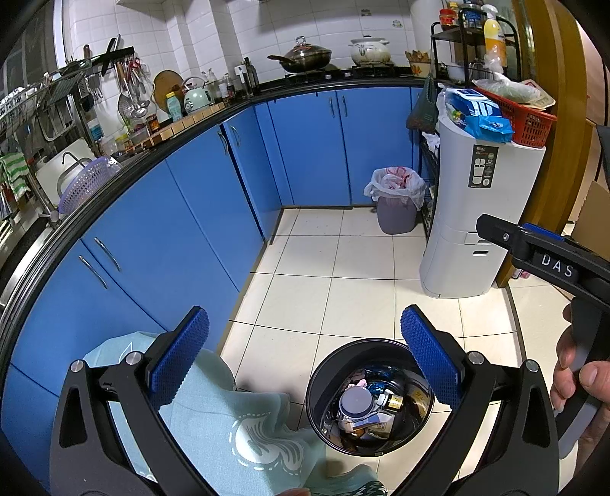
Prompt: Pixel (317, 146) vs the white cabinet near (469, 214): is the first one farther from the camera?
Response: Yes.

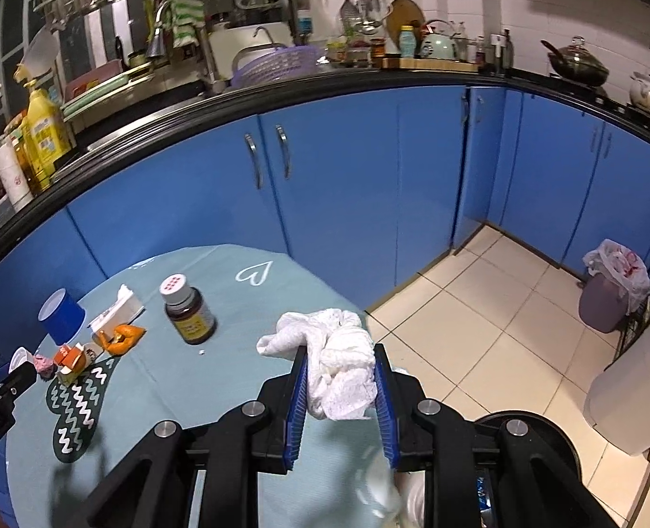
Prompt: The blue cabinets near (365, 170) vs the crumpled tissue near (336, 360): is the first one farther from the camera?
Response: Yes.

